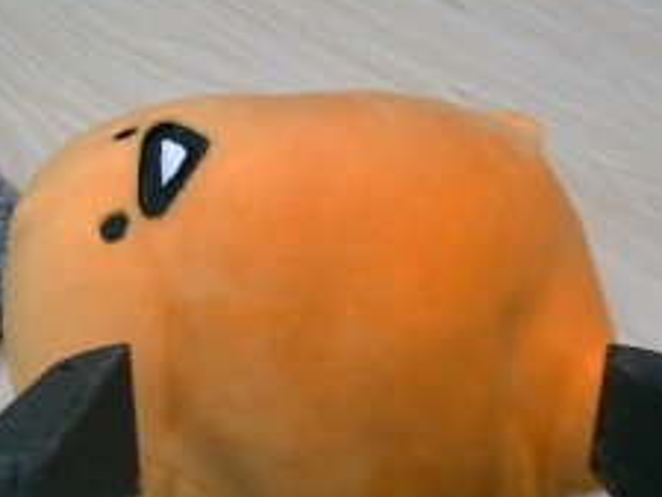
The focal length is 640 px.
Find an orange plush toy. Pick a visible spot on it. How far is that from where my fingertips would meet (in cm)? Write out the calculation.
Where the fingertips would meet: at (361, 375), depth ≈ 11.2 cm
Orange plush toy: at (322, 251), depth ≈ 11.3 cm
Ahead = object depth - fingertip depth = 11.3 - 11.2 = 0.1 cm
Right of the fingertips ≈ -0.7 cm
Down from the fingertips ≈ -2.2 cm
Straight-line distance = sqrt(ahead^2 + right^2 + down^2) = sqrt(0.1^2 + (-0.7)^2 + (-2.2)^2) = 2.3 cm
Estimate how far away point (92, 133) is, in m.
0.134
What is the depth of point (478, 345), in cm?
11.5
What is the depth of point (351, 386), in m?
0.110
